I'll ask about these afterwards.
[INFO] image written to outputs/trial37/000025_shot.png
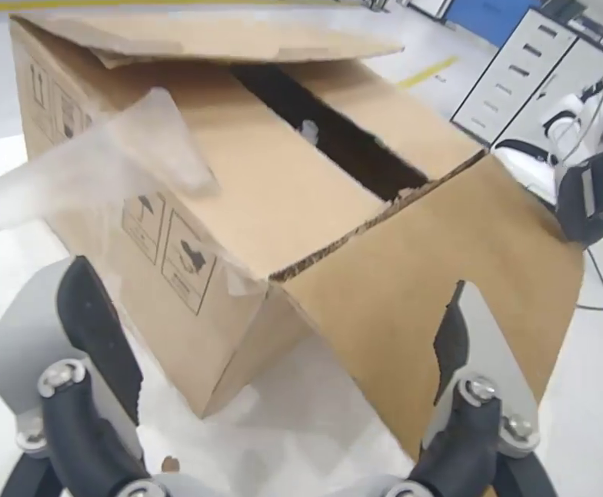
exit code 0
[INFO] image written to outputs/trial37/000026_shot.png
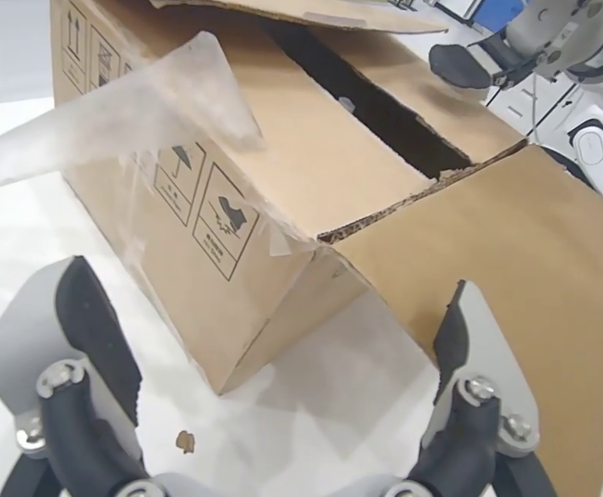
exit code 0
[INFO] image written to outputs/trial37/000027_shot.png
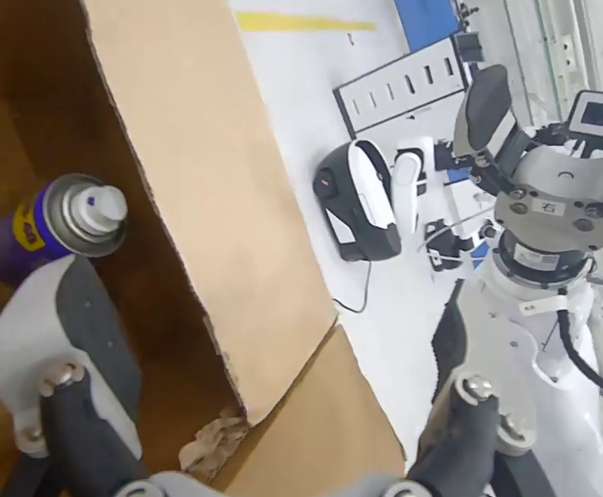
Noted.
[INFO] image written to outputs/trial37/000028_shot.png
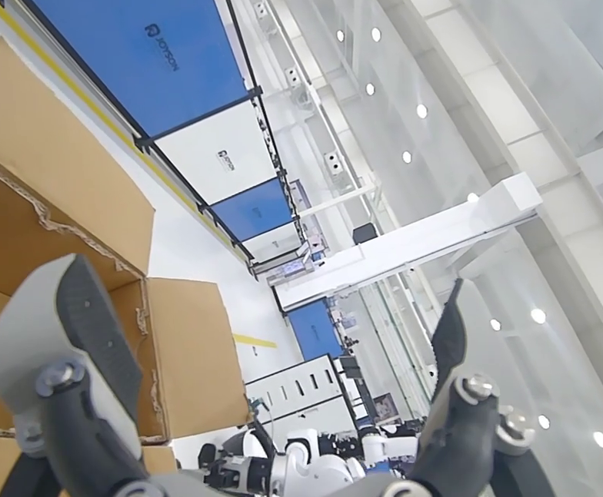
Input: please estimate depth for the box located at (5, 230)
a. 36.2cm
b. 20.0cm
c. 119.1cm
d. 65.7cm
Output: a.
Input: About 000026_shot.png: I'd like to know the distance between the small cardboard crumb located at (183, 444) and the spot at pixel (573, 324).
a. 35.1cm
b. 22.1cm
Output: b.
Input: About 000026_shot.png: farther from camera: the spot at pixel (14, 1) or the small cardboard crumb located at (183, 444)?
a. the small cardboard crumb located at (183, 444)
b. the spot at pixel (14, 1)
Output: b.
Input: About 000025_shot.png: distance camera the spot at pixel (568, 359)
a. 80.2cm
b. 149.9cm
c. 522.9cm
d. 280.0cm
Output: b.
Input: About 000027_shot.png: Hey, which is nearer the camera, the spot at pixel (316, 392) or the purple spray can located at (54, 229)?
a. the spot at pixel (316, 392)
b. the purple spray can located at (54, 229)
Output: b.
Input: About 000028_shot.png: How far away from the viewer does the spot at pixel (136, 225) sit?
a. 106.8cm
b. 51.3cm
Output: b.
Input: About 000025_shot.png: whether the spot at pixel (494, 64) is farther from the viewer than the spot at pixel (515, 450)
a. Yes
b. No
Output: a.
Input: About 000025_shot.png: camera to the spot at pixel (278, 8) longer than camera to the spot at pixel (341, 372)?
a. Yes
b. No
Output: a.
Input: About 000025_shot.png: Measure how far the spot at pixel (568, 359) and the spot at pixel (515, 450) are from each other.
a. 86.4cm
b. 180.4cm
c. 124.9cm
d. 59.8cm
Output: b.
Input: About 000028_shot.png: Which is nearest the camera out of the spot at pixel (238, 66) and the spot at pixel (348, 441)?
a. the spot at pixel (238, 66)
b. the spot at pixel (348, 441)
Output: b.
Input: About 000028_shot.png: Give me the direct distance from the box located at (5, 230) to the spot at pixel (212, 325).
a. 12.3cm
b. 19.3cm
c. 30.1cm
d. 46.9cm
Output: c.
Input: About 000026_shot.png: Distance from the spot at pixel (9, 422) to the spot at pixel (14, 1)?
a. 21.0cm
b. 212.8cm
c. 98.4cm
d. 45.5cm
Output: b.
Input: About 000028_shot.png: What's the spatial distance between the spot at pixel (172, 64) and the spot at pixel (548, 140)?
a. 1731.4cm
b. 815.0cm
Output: b.
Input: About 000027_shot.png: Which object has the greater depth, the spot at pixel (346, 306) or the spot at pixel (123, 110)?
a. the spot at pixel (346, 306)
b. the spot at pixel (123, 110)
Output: a.
